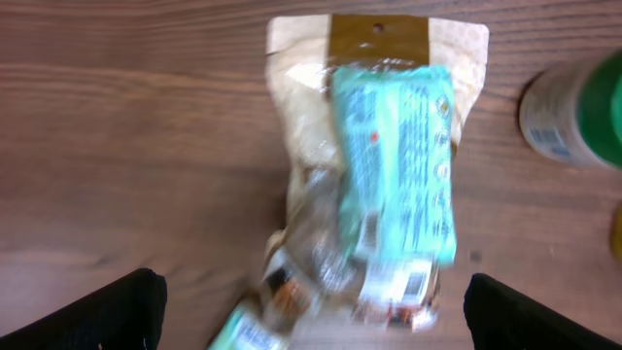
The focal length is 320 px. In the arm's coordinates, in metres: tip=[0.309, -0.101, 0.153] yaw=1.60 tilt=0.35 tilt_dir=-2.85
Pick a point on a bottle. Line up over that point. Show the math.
Bottle: pixel (570, 105)
Spot straight below the gripper: (326, 207)
Error right in the image ~ 0.133 m
Error up in the image ~ 0.064 m
Image right, in the arm's axes = (cos(yaw), sin(yaw)) = (cos(1.60), sin(1.60)) = (-0.029, 1.000)
Image up, in the arm's axes = (-sin(yaw), cos(yaw)) = (-1.000, -0.029)
Move = error right * image right + error up * image up = 0.133 * (-0.029, 1.000) + 0.064 * (-1.000, -0.029) = (-0.068, 0.131) m
Target = tip + move = (0.309, -0.101) + (-0.068, 0.131) = (0.241, 0.030) m
Length of the move = sqrt((-0.068)**2 + 0.131**2) = 0.148 m
Lined up before the move (within 0.02 m)? 0.148 >= 0.02, so no
